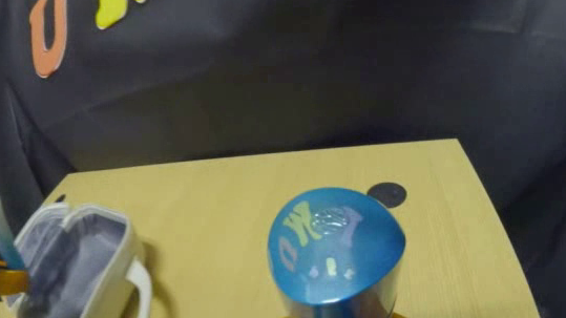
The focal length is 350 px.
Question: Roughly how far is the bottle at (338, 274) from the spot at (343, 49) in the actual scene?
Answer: That's roughly 50.4 cm.

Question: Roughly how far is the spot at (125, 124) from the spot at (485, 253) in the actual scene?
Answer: That's roughly 67.1 cm.

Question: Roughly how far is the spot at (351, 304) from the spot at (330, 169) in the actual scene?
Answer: That's roughly 45.5 cm.

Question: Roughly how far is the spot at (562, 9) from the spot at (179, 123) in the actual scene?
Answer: That's roughly 77.1 cm.

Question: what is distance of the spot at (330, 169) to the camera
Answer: It's roughly 52.3 cm from the lens.

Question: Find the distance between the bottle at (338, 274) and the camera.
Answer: 7.5 cm, roughly.

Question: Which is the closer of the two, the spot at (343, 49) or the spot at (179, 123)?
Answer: The nearer one is the spot at (343, 49).

